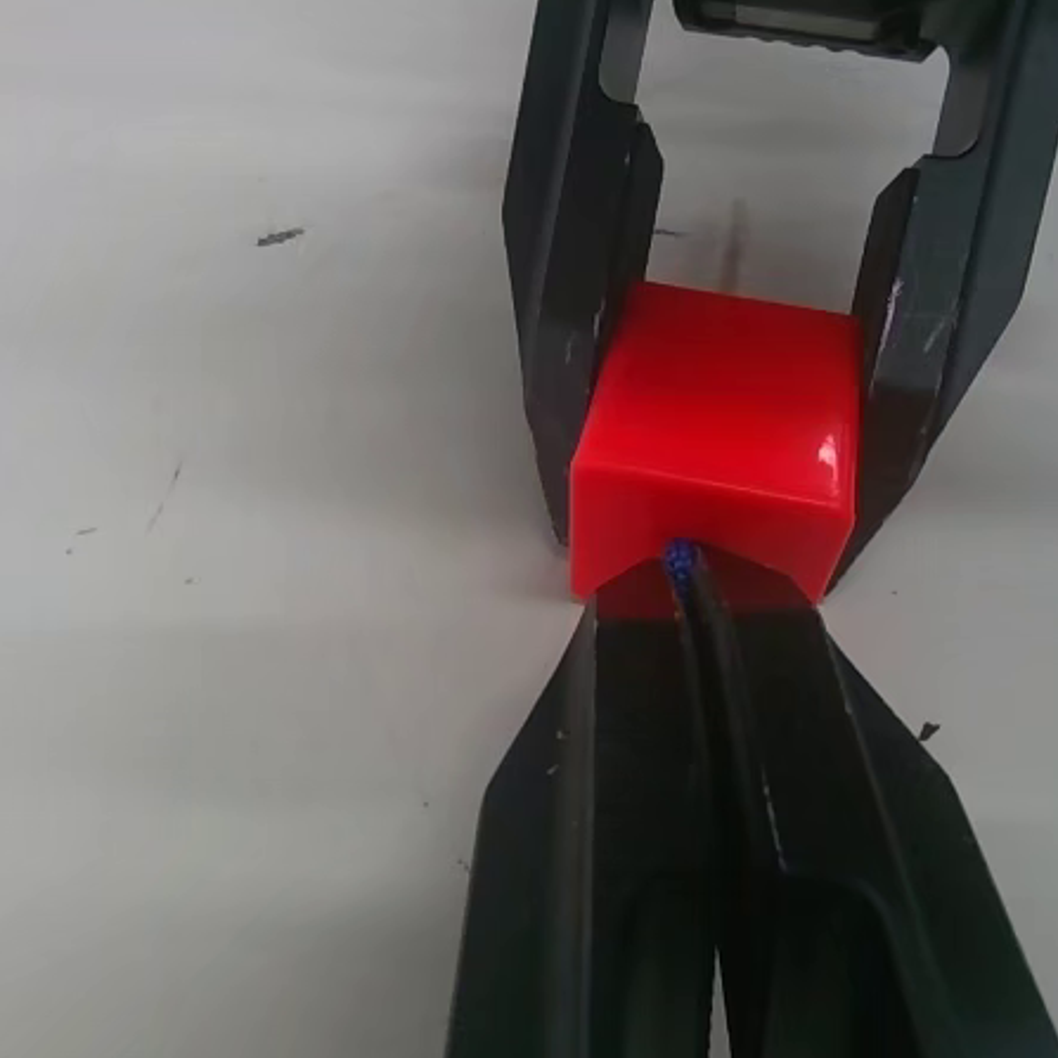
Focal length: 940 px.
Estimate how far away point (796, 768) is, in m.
0.063
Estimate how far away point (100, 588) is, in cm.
11.6
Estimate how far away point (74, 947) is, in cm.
9.4
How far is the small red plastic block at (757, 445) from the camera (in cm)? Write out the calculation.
Physical size: about 2.9 cm
Edge pixels: (582, 440), (856, 449)
Apparent size = sqrt((856 - 582)^2 + (449 - 440)^2) = 274 px
Depth = focal length * physical size / apparent size = 940 * 2.9 / 274 = 9.9 cm
